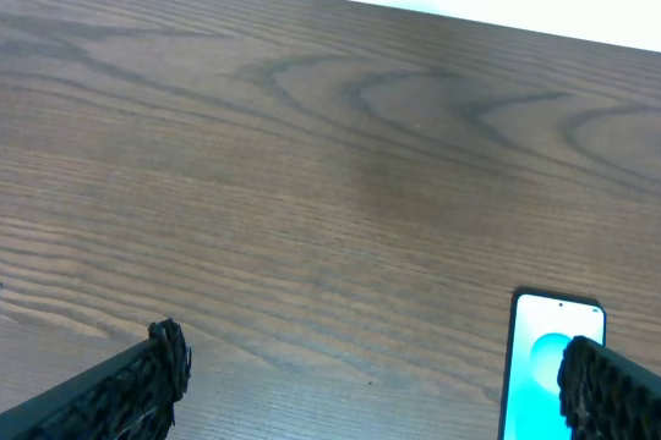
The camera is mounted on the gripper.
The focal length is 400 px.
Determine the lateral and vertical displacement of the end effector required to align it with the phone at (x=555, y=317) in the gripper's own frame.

right by 14.7 cm / down by 14.0 cm

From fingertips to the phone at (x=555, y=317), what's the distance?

approx. 27.3 cm

